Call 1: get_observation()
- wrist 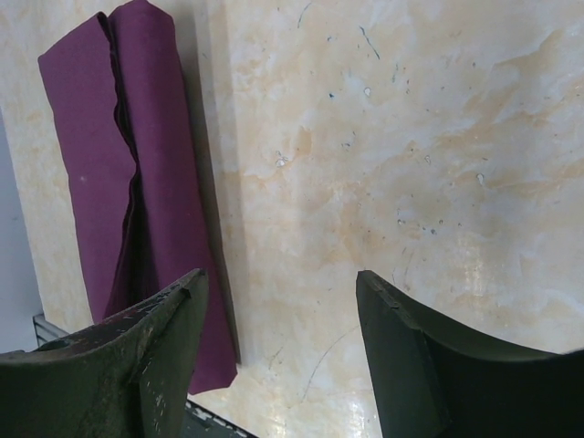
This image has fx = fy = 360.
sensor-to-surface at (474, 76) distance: 18.3 centimeters
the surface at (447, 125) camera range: 19.5 centimeters
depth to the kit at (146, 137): 27.4 centimeters
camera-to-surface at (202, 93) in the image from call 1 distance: 31.0 centimeters
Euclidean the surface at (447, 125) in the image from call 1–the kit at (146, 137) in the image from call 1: 21.3 centimeters
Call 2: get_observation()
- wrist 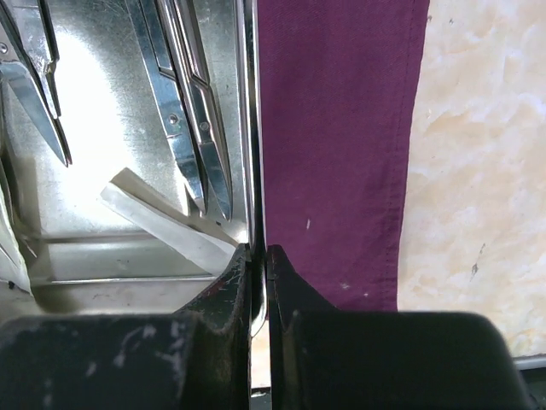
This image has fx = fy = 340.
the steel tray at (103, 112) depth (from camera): 14.2 centimeters
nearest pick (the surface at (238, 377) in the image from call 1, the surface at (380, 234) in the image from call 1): The surface at (380, 234) in the image from call 1
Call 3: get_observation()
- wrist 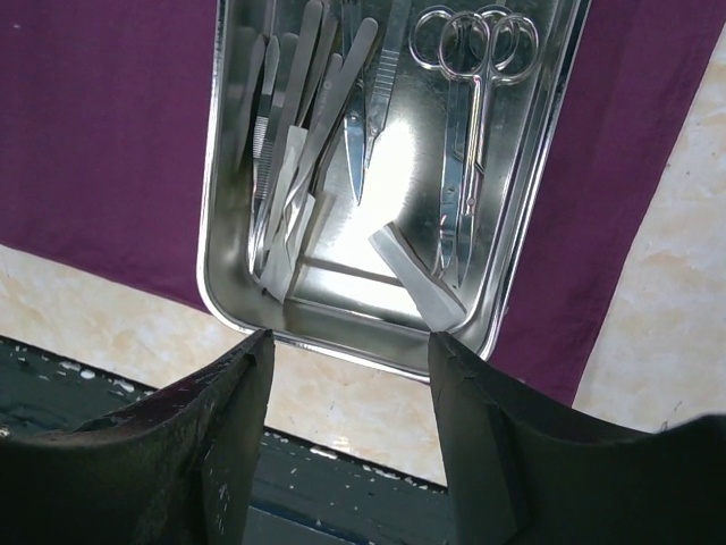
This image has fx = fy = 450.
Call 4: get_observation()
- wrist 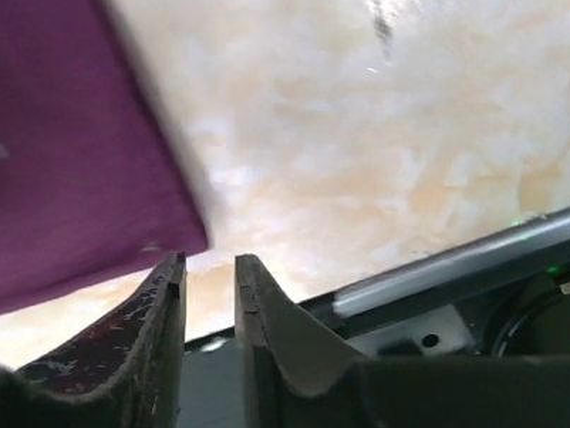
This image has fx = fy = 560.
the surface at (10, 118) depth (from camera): 16.0 centimeters
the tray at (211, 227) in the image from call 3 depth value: 23.8 centimeters
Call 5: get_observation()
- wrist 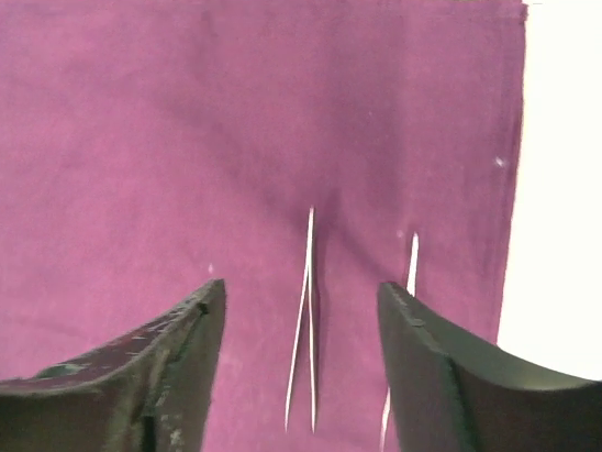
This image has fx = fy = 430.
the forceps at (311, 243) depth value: 21.6 centimeters
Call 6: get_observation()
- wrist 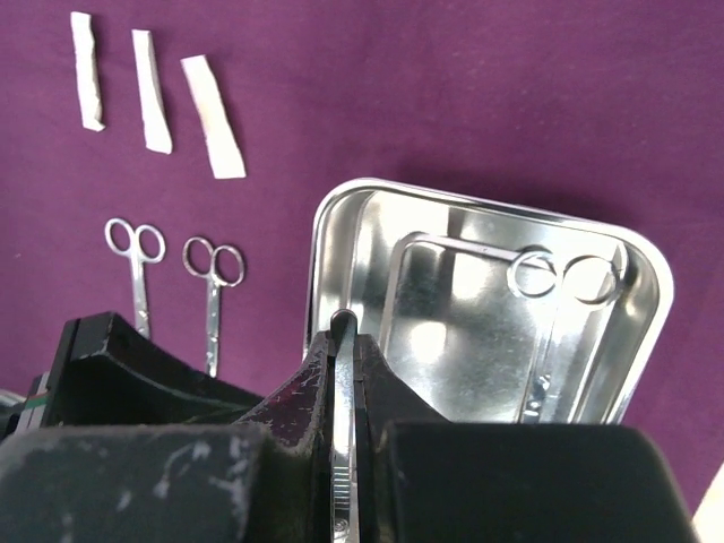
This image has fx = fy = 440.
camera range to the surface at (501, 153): 22.1 centimeters
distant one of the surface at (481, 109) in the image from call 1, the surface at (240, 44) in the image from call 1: The surface at (240, 44) in the image from call 1
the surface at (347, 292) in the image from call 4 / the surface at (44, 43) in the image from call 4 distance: 13.4 centimeters
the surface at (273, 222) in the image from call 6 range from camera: 27.9 centimeters
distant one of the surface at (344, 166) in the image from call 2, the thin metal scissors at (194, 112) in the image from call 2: The surface at (344, 166) in the image from call 2
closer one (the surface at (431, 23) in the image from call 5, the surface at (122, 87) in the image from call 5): The surface at (431, 23) in the image from call 5
